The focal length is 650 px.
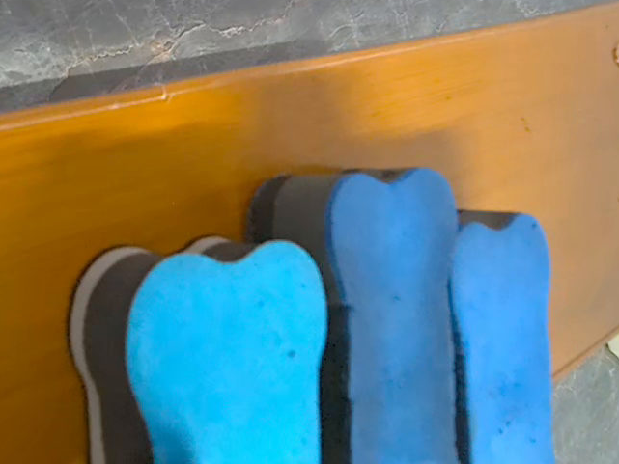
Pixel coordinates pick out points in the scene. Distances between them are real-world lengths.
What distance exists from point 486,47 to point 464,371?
0.263ft

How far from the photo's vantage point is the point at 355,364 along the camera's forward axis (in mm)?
117

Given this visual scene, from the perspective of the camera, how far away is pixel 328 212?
11.5cm

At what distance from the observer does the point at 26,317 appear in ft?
0.311

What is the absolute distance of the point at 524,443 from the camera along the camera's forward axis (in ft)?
0.512

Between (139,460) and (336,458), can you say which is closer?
(139,460)

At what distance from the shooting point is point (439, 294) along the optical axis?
133 mm

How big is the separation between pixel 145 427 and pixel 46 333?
0.023 metres

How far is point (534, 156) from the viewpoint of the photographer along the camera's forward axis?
196 mm

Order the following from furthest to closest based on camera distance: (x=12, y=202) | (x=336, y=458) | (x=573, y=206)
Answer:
(x=573, y=206)
(x=336, y=458)
(x=12, y=202)

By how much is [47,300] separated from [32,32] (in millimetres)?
166

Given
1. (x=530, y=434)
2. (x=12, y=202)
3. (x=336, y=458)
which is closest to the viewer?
(x=12, y=202)

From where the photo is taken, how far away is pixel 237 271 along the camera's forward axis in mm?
98

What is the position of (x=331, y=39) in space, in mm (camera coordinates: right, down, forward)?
(10, -95, 345)

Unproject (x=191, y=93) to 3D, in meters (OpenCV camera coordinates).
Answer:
(-0.021, -0.023, 0.114)

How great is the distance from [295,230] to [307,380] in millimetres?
26

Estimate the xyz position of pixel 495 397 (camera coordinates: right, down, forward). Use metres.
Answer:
(0.034, 0.029, 0.147)

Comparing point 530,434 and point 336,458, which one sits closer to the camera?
point 336,458

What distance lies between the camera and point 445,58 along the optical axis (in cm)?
16.6

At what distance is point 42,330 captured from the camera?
0.318 feet

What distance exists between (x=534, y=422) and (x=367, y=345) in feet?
0.184

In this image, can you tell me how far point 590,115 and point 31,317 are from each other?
178mm

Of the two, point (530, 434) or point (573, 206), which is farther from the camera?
point (573, 206)
